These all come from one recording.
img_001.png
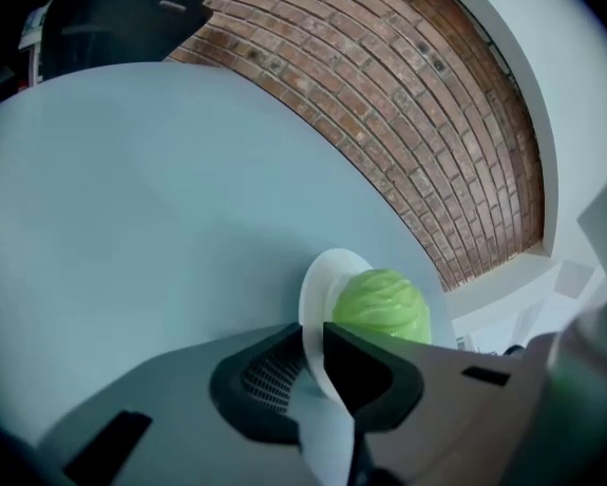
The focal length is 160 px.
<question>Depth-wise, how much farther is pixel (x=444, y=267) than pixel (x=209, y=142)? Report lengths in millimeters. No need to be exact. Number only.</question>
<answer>502</answer>
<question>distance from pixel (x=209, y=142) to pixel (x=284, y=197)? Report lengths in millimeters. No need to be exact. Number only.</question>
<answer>110</answer>
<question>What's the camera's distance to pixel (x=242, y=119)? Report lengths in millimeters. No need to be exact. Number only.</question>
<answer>220</answer>
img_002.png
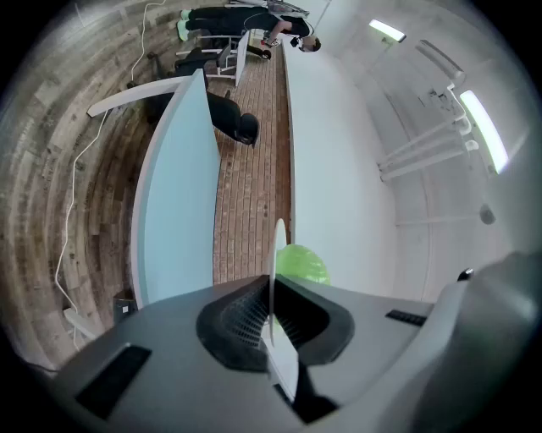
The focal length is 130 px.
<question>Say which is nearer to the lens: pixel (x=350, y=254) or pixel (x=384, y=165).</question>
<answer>pixel (x=350, y=254)</answer>
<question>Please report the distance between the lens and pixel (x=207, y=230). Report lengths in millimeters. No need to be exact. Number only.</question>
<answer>813</answer>
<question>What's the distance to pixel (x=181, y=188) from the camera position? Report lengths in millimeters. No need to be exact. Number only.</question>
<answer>415</answer>
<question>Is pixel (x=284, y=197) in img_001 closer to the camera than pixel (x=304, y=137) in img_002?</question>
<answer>yes</answer>
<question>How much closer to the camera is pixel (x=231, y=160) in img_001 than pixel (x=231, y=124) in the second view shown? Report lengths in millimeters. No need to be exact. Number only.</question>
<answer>597</answer>
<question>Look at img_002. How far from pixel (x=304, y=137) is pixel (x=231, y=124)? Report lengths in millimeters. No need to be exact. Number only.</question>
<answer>733</answer>
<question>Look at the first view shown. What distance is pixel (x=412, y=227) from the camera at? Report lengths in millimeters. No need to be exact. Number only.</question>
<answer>579</answer>
